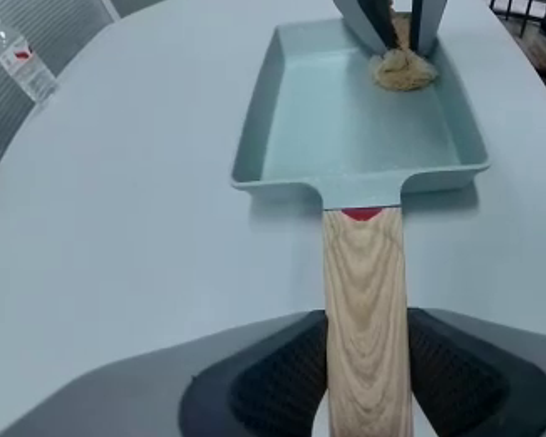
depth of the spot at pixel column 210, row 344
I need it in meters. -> 0.144
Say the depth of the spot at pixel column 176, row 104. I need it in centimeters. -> 24.8
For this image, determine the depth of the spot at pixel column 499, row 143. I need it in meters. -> 0.126
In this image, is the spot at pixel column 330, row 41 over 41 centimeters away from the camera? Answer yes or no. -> no
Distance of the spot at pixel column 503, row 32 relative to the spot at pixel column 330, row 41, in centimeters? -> 21.1
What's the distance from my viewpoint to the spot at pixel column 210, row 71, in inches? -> 10.1
